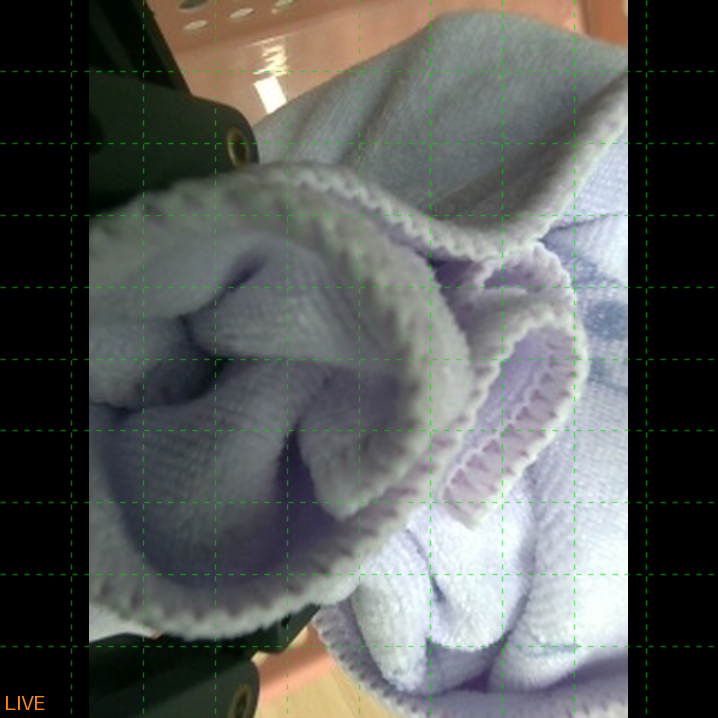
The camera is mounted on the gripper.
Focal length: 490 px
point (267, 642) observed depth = 7.9 cm
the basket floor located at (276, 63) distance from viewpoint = 18.3 cm
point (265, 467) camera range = 6.7 cm
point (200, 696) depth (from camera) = 6.4 cm
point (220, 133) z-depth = 6.9 cm
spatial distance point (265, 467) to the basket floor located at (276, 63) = 17.3 cm
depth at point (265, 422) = 6.7 cm
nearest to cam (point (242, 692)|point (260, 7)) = point (242, 692)
